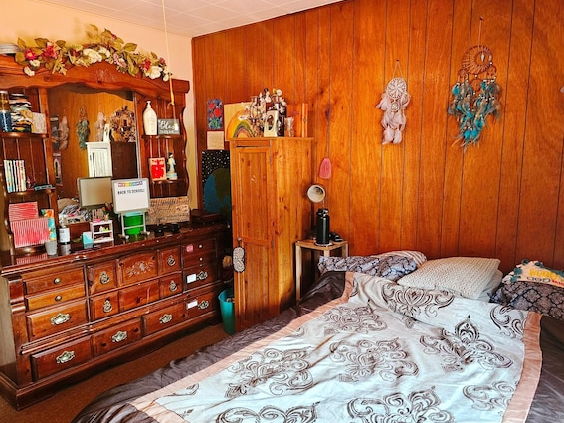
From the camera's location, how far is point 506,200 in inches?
98.2

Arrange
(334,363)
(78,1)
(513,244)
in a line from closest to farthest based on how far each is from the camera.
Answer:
(334,363)
(513,244)
(78,1)

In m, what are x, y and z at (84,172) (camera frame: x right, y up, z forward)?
(-1.47, 0.29, 3.20)

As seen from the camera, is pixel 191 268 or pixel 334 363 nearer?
pixel 334 363

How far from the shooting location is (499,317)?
2076 millimetres

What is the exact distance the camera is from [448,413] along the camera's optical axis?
59.3 inches

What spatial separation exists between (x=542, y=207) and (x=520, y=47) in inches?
34.8

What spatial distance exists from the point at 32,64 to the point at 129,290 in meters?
1.60

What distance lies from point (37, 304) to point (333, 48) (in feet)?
8.46

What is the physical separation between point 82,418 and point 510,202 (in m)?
2.38

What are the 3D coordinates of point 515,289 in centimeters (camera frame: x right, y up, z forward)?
(119, -39, 219)

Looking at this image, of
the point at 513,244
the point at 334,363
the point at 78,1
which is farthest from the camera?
the point at 78,1

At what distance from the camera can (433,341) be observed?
2.06 m

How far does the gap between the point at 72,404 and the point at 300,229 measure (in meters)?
1.86

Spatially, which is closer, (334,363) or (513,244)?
(334,363)

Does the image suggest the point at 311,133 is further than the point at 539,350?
Yes

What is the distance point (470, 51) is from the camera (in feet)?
8.36

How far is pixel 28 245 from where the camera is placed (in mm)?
2776

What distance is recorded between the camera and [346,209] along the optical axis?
319 centimetres

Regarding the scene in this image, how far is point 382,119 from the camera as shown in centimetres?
291

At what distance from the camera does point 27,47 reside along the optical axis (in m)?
2.75

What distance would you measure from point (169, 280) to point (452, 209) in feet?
6.84

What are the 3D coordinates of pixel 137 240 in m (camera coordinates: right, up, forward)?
(-1.03, -0.21, 3.08)
